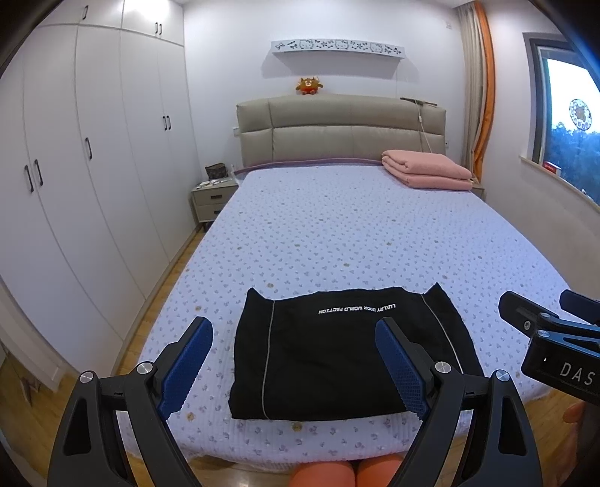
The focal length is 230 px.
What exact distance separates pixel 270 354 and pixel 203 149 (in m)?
2.368

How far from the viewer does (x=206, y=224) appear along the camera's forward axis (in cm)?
218.3

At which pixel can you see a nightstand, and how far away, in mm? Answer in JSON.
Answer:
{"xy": [211, 198], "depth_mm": 2027}

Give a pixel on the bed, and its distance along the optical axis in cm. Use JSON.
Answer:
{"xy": [356, 232], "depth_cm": 96.6}

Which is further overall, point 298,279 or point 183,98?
point 183,98

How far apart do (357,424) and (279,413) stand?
16.3cm

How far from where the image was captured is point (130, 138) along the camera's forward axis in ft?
3.364

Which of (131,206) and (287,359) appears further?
(131,206)

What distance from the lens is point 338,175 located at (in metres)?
1.648

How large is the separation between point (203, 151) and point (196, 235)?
933 mm

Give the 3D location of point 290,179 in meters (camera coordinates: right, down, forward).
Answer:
(-0.034, -0.542, 1.606)

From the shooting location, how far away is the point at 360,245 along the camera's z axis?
0.888 meters

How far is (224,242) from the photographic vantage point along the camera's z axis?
966 millimetres

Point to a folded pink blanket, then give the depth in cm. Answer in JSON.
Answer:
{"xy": [425, 172], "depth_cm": 140.4}

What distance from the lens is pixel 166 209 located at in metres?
1.528

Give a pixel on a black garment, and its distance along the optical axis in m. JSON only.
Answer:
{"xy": [337, 352], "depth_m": 0.488}

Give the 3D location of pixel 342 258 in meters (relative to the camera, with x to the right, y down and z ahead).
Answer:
(0.168, 0.012, 0.826)

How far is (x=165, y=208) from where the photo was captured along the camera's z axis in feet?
4.985

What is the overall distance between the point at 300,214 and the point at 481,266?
2.851 feet

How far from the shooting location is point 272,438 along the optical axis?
0.361 meters

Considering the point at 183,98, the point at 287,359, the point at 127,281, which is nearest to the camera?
the point at 287,359
